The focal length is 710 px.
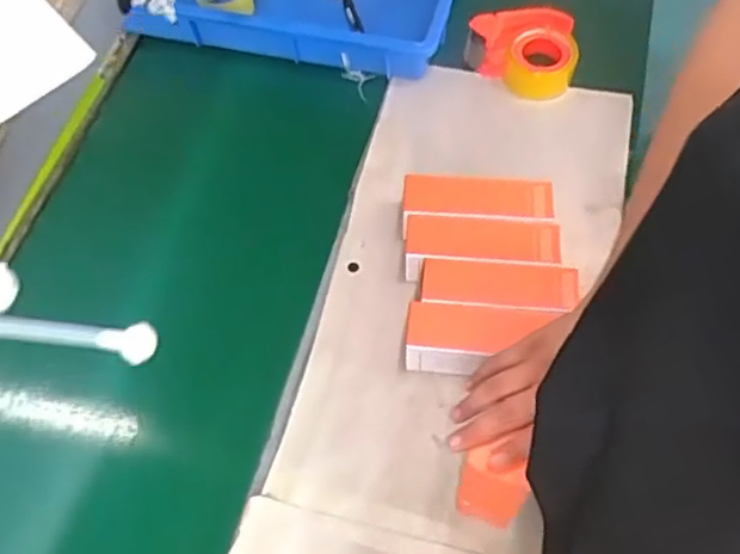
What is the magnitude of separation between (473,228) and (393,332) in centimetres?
15.2

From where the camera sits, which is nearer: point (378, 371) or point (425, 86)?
point (378, 371)

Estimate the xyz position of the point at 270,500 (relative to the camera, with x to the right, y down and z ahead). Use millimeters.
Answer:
(-103, 230, 734)

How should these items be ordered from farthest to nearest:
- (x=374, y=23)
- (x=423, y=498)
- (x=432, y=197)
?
(x=374, y=23)
(x=432, y=197)
(x=423, y=498)

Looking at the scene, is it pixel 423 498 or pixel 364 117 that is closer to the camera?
pixel 423 498

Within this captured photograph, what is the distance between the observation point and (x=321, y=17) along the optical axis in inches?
40.05

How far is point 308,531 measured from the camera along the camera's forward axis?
0.725 m

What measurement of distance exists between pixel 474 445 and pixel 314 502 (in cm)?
23.1

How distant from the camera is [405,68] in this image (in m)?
1.000

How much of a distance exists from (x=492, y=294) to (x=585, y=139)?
318 millimetres

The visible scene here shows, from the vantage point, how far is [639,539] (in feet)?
1.039

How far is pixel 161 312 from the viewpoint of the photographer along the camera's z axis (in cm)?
102.2

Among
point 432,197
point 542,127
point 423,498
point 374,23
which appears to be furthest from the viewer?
point 374,23

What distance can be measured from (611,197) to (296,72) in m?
0.485

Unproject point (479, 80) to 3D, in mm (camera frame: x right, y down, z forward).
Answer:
(152, -272, 989)

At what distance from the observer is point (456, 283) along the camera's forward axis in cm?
79.8

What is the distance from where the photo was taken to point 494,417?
593 millimetres

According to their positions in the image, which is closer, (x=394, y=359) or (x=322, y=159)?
(x=394, y=359)

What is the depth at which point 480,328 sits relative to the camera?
0.769 metres

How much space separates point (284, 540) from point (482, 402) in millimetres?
268

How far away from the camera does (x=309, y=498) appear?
2.427 feet

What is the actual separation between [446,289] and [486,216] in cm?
10.6

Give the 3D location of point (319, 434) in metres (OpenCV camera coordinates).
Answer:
(-0.055, 0.169, 0.767)
